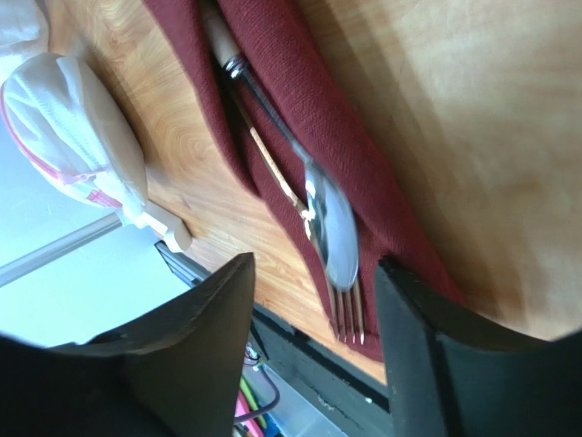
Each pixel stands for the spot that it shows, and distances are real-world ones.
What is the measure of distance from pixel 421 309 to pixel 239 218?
0.230 metres

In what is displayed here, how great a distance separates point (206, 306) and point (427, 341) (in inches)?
2.03

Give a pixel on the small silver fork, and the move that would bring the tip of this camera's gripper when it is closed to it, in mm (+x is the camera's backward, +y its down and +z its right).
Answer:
(347, 309), offset (-23, 24, 17)

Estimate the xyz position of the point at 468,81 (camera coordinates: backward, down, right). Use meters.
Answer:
(-0.098, -0.035, 0.046)

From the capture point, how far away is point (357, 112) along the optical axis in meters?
0.138

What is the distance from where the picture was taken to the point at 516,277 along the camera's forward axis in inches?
4.77

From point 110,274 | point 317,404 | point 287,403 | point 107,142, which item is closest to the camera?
point 107,142

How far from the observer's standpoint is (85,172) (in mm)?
357

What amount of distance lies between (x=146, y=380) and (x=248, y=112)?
11.3 cm

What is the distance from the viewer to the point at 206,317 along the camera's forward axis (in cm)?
9.0

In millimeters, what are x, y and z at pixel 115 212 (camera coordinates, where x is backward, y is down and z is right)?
(-585, -9, -255)

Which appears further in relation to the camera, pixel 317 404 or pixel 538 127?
pixel 317 404

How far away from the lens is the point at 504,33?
0.085 metres

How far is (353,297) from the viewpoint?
0.165 meters

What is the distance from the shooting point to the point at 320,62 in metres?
0.119

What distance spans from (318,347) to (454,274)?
0.250 meters

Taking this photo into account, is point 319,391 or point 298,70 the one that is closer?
point 298,70

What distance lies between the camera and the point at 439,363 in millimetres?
69

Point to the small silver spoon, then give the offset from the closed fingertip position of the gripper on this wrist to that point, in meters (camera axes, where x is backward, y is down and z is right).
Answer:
(336, 232), offset (0.004, -0.011, 0.009)
